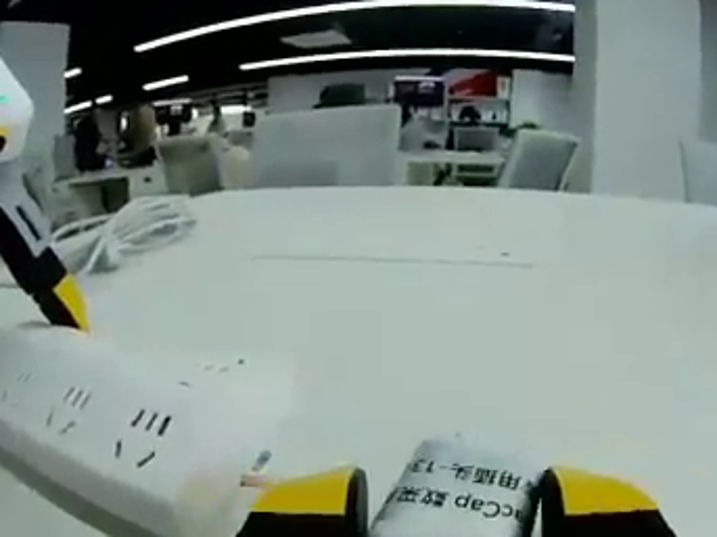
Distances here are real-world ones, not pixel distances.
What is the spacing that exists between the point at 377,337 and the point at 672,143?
250.6 centimetres

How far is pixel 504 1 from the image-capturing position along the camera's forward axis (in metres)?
3.720

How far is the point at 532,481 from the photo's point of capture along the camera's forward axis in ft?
0.307

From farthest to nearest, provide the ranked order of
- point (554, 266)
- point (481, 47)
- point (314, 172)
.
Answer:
1. point (481, 47)
2. point (314, 172)
3. point (554, 266)

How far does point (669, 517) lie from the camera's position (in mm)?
100

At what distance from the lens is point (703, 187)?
90.2 cm

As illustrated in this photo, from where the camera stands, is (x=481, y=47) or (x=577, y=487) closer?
(x=577, y=487)

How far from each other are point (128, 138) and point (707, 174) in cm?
448.6

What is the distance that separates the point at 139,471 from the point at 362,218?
0.520 meters

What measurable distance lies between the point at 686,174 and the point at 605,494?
1.204m

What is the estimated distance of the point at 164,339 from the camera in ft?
0.879

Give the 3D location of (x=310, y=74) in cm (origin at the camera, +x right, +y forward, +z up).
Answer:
(-64.3, 481.8, 225.3)

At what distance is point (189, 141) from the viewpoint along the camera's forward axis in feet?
6.365

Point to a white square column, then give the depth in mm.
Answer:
(634, 55), 1888 mm

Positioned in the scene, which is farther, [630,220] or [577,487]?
[630,220]

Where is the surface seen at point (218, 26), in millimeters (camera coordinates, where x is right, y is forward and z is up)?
(-1679, 4215, 2642)

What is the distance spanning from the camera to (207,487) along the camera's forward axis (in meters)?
0.124

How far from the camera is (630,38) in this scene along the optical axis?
1.868 meters
